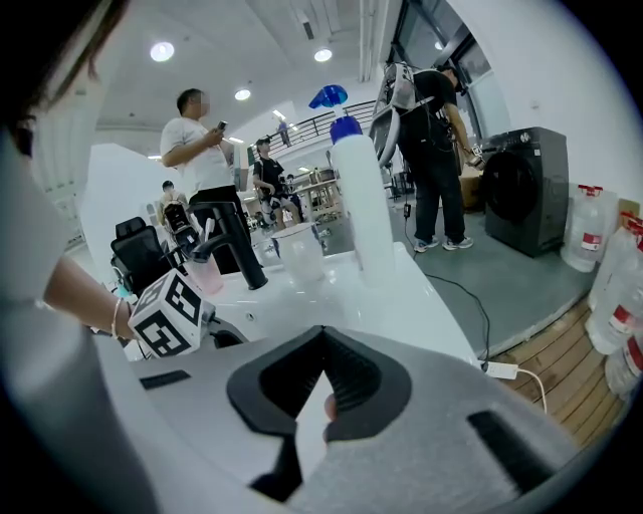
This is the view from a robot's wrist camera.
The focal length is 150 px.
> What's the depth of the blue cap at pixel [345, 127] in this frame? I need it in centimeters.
13.6cm.
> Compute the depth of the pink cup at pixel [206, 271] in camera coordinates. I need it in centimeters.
30.3cm.
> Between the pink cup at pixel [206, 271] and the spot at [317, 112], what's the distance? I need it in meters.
6.643m.
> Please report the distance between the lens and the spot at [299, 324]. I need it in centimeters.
18.3cm.
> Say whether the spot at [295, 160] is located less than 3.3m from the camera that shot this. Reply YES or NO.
NO.
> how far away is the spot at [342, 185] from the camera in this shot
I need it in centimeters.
15.8cm.
